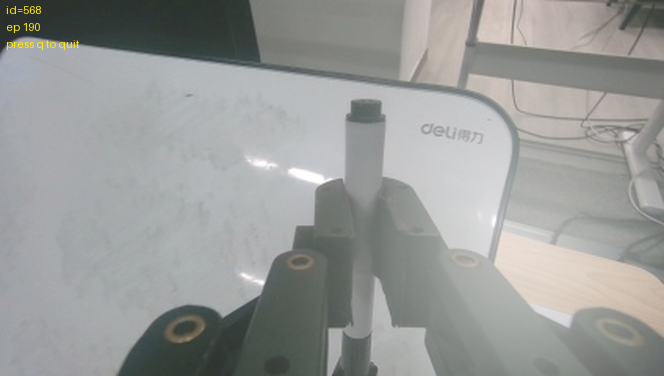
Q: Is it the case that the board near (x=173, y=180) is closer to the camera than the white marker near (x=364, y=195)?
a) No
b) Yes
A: a)
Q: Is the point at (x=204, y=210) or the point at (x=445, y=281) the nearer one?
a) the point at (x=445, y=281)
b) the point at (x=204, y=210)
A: a)
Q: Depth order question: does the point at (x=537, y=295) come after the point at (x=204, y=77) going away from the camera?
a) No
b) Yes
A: b)
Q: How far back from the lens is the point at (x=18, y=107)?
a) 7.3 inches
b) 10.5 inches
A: b)
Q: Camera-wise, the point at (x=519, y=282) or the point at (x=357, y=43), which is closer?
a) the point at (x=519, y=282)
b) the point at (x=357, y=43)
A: a)
